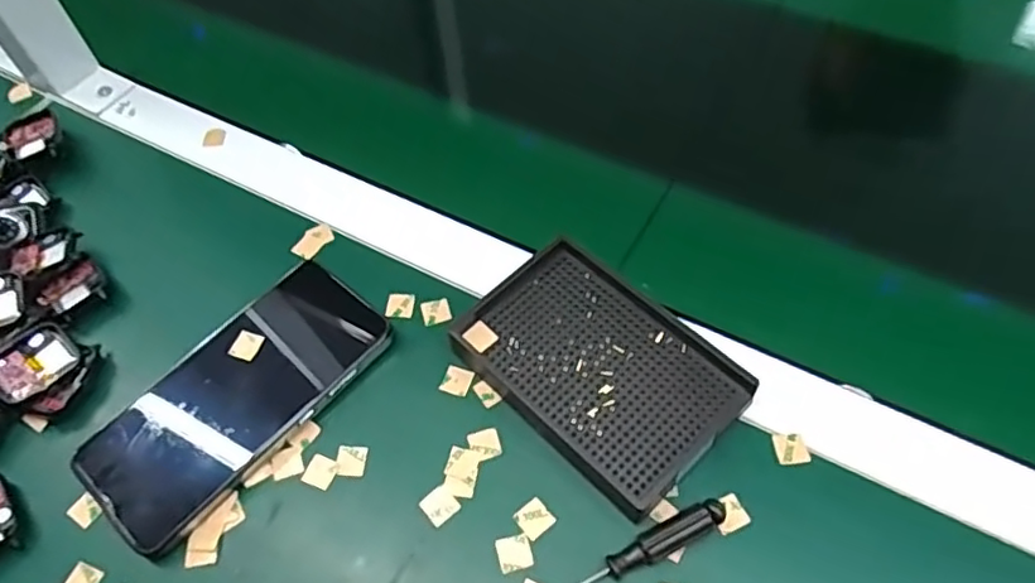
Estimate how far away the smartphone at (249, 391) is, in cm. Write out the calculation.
Edge pixels: (105, 514), (350, 288)
Real size across the line of sight ≈ 17.8 cm
Size in pixels = √((350 - 105)² + (514 - 288)²) = 333 px
Focal length ≈ 710 px
Depth = focal length · real size / size in pixels = 710 · 17.8 / 333 = 38.0 cm
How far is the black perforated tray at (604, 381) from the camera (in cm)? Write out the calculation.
Edge pixels: (510, 274), (703, 455)
Real size across the line of sight ≈ 13.9 cm
Size in pixels = √((703 - 510)² + (455 - 274)²) = 265 px
Depth = focal length · real size / size in pixels = 710 · 13.9 / 265 = 37.2 cm
